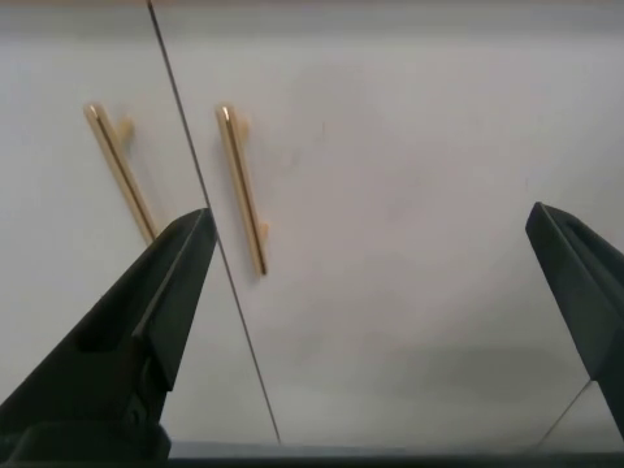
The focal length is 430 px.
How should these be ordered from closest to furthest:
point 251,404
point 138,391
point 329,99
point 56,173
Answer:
1. point 138,391
2. point 329,99
3. point 56,173
4. point 251,404

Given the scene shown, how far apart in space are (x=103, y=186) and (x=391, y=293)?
0.842ft

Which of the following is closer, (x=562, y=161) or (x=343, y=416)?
(x=562, y=161)

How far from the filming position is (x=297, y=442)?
28.80 inches

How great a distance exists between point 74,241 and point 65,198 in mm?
51

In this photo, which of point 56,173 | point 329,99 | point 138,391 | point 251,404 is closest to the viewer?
point 138,391

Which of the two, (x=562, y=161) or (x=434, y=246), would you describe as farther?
(x=434, y=246)

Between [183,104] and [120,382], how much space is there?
0.225 m

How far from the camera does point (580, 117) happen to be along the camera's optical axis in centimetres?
24.9

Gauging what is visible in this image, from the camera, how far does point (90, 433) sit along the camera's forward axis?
6.4 cm

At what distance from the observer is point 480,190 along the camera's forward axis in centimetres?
29.6

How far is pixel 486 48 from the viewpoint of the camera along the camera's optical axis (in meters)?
0.225

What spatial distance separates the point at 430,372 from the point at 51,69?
1.544 feet

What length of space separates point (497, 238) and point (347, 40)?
0.648 ft

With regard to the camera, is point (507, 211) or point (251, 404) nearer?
point (507, 211)

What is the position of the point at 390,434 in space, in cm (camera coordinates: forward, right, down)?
(68.1, 13.1, 33.2)

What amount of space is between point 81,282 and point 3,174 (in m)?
0.130

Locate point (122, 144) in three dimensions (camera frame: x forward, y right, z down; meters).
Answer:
(0.293, -0.127, -0.060)

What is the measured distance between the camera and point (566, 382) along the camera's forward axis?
50.2 centimetres

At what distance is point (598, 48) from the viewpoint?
0.219 meters

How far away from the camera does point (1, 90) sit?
0.270 meters

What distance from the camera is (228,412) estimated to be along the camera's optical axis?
640 mm

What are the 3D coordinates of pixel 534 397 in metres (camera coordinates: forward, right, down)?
(0.537, 0.300, 0.219)
